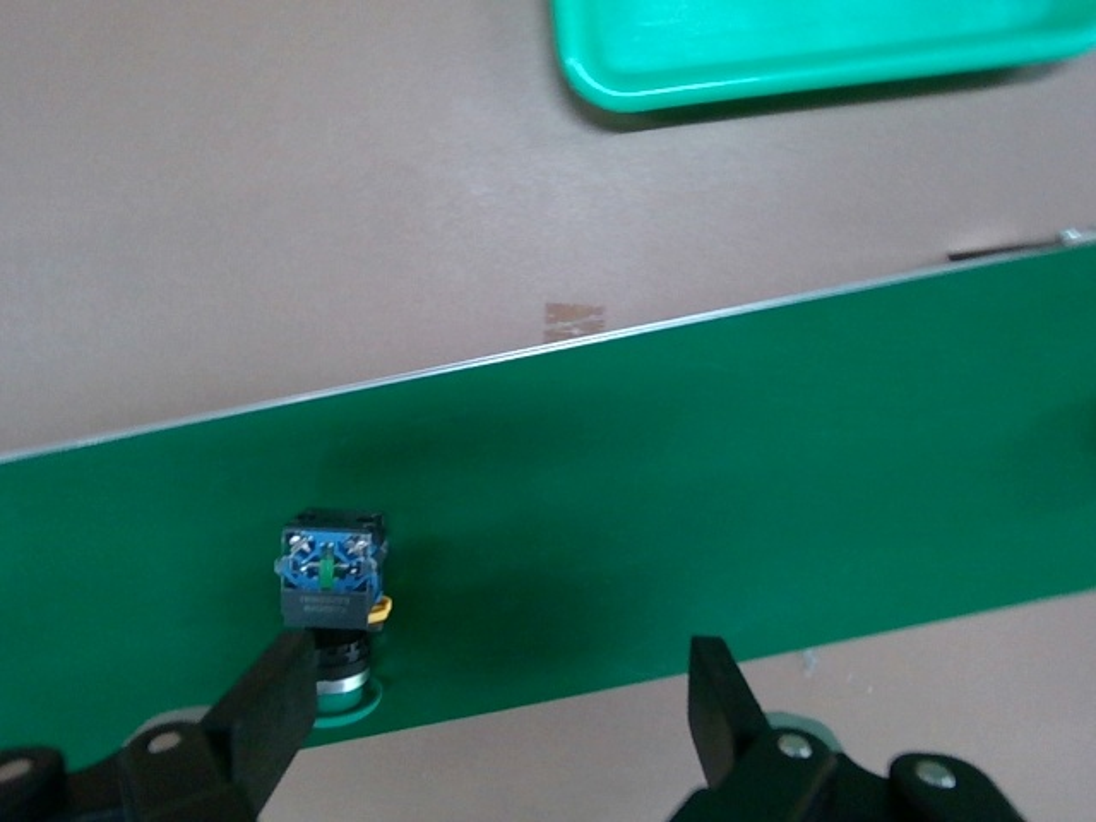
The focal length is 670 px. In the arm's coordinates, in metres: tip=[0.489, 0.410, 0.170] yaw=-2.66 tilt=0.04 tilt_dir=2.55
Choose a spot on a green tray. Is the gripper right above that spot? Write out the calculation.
Green tray: pixel (634, 55)
Going straight down, the gripper lands at: (518, 521)
Gap right in the picture ≈ 0.057 m
Gap up in the picture ≈ 0.202 m
Picture right, in the arm's axes = (cos(yaw), sin(yaw)) = (cos(-2.66), sin(-2.66)) = (-0.886, -0.463)
Picture up, in the arm's axes = (-sin(yaw), cos(yaw)) = (0.463, -0.886)
Move = gap right × picture right + gap up × picture up = 0.057 × (-0.886, -0.463) + 0.202 × (0.463, -0.886) = (0.043, -0.205) m
New position = tip + move = (0.489, 0.410) + (0.043, -0.205) = (0.532, 0.205) m
Distance to move = √(0.043² + (-0.205)²) = 0.209 m
Lined up (within 0.02 m)? 0.209 ≥ 0.02, so no
